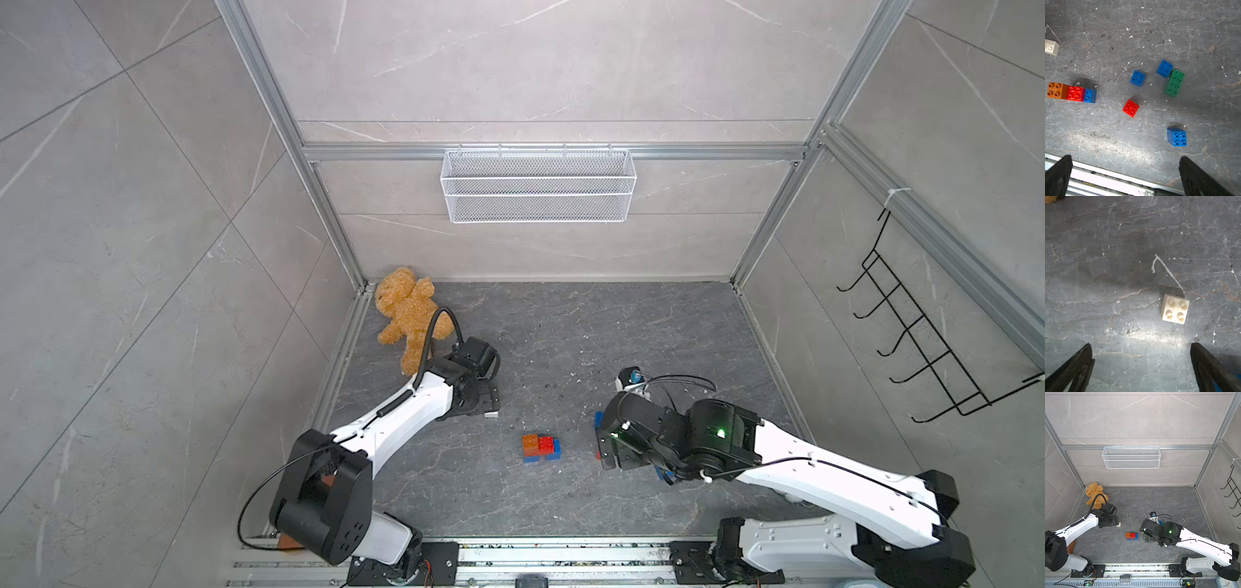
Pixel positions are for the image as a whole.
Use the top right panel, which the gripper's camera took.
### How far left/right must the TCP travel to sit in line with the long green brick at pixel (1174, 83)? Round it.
12 cm to the right.

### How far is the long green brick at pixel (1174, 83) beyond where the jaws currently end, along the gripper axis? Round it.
21 cm.

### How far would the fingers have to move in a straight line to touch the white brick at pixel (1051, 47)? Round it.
34 cm.

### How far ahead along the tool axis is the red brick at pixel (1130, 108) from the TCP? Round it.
17 cm.

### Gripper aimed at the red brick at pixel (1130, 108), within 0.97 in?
No.

